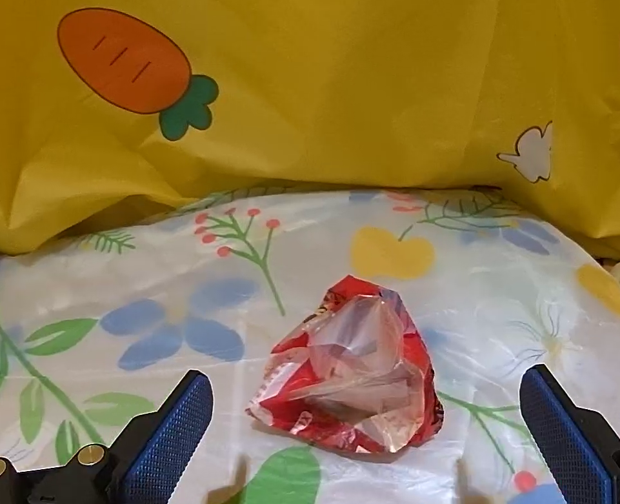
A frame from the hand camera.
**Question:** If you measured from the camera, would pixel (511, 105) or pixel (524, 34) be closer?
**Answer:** Pixel (524, 34).

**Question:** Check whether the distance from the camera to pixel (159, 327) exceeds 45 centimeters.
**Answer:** No.

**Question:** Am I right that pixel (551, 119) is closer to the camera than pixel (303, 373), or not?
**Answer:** No.

